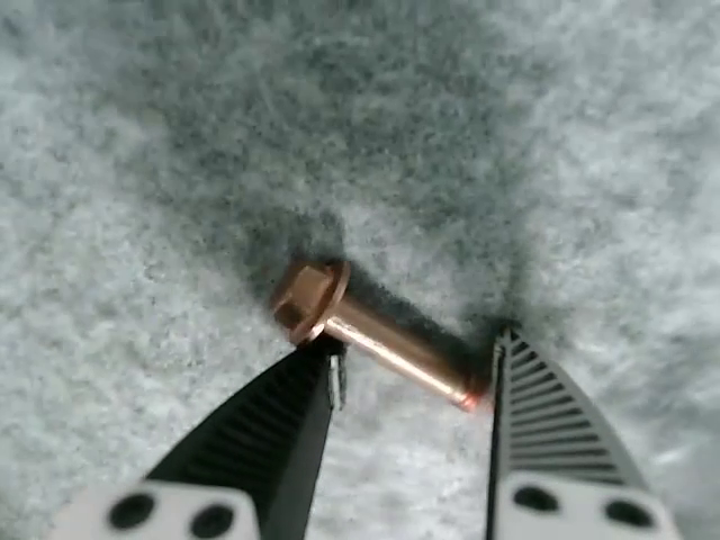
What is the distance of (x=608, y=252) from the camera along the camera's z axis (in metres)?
0.105

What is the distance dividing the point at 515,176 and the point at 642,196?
1.00 inches

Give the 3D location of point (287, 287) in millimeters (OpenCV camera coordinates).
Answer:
(-16, 3, 110)

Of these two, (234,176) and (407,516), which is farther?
(407,516)

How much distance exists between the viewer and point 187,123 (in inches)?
3.92

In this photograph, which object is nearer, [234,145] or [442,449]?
[234,145]

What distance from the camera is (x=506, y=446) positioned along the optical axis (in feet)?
0.285

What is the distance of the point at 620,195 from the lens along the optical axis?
10.1cm

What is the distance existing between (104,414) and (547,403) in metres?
0.107

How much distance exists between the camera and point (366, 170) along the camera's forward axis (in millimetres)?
101

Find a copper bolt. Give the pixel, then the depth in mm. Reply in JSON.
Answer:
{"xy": [383, 343], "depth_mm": 111}

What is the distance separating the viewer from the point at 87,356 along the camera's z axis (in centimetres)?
12.3

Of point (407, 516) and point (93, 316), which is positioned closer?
point (93, 316)

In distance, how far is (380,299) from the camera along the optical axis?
113 mm

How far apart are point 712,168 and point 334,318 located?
80 mm

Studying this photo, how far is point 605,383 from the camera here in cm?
11.8

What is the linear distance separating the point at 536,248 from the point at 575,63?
36mm

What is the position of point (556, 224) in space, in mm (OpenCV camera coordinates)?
(40, -10, 104)
